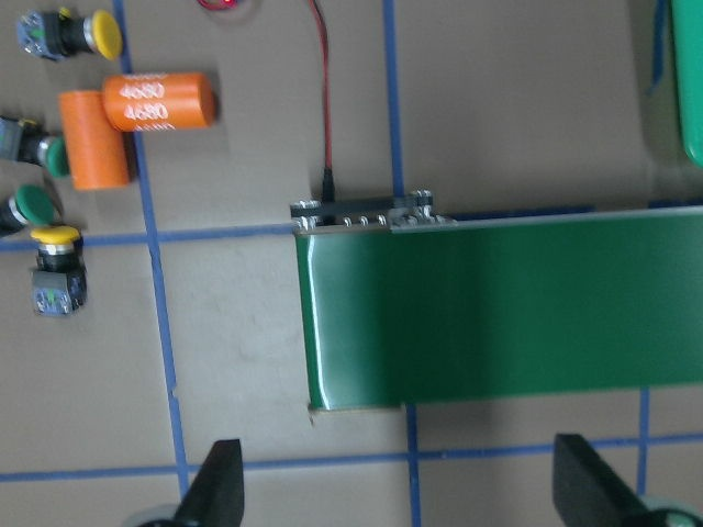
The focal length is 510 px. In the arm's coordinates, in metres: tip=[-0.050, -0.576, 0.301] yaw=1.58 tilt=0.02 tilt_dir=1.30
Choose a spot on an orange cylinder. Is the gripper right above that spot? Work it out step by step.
Orange cylinder: pixel (149, 101)
Where the gripper would land: (366, 302)
Offset right in the picture ≈ -0.171 m
Offset up in the picture ≈ 0.164 m
Picture right, in the arm's axes = (cos(yaw), sin(yaw)) = (cos(1.58), sin(1.58)) = (-0.009, 1.000)
Picture up, in the arm's axes = (-sin(yaw), cos(yaw)) = (-1.000, -0.009)
Move = offset right · picture right + offset up · picture up = -0.171 · (-0.009, 1.000) + 0.164 · (-1.000, -0.009) = (-0.162, -0.172) m
Goal = tip + move = (-0.050, -0.576) + (-0.162, -0.172) = (-0.212, -0.748) m
Length of the move = √((-0.162)² + (-0.172)²) = 0.236 m
Lined up (within 0.02 m)? 0.236 ≥ 0.02, so no
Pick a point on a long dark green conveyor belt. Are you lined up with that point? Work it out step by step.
Long dark green conveyor belt: pixel (477, 310)
Where the gripper would land: (366, 302)
Offset right in the picture ≈ 0.087 m
Offset up in the picture ≈ -0.008 m
Picture right, in the arm's axes = (cos(yaw), sin(yaw)) = (cos(1.58), sin(1.58)) = (-0.009, 1.000)
Picture up, in the arm's axes = (-sin(yaw), cos(yaw)) = (-1.000, -0.009)
Move = offset right · picture right + offset up · picture up = 0.087 · (-0.009, 1.000) + (-0.008) · (-1.000, -0.009) = (0.007, 0.087) m
Goal = tip + move = (-0.050, -0.576) + (0.007, 0.087) = (-0.043, -0.489) m
Length of the move = √(0.007² + 0.087²) = 0.087 m
Lined up (within 0.02 m)? 0.087 ≥ 0.02, so no
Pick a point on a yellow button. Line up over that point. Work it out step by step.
Yellow button: pixel (64, 235)
Where the gripper would land: (366, 302)
Offset right in the picture ≈ -0.260 m
Offset up in the picture ≈ 0.056 m
Picture right, in the arm's axes = (cos(yaw), sin(yaw)) = (cos(1.58), sin(1.58)) = (-0.009, 1.000)
Picture up, in the arm's axes = (-sin(yaw), cos(yaw)) = (-1.000, -0.009)
Move = offset right · picture right + offset up · picture up = -0.260 · (-0.009, 1.000) + 0.056 · (-1.000, -0.009) = (-0.054, -0.261) m
Goal = tip + move = (-0.050, -0.576) + (-0.054, -0.261) = (-0.104, -0.837) m
Length of the move = √((-0.054)² + (-0.261)²) = 0.267 m
Lined up to begin with (within 0.02 m)? 0.267 ≥ 0.02, so no
